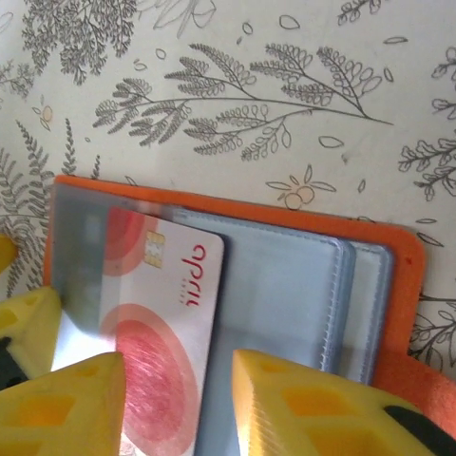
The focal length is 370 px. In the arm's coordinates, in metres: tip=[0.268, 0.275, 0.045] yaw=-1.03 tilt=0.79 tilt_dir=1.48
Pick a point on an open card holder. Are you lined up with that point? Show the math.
Open card holder: pixel (295, 285)
Where the gripper would land, going straight down: (233, 342)
Offset right in the image ≈ 0.020 m
Offset up in the image ≈ 0.020 m
Image right, in the arm's axes = (cos(yaw), sin(yaw)) = (cos(-1.03), sin(-1.03)) = (0.515, -0.857)
Image up, in the arm's axes = (-sin(yaw), cos(yaw)) = (0.857, 0.515)
Move = offset right · image right + offset up · image up = 0.020 · (0.515, -0.857) + 0.020 · (0.857, 0.515) = (0.027, -0.007) m
New position = tip + move = (0.268, 0.275) + (0.027, -0.007) = (0.295, 0.268) m
Length of the move = √(0.027² + (-0.007)²) = 0.028 m
Lined up (within 0.02 m)? 0.028 ≥ 0.02, so no
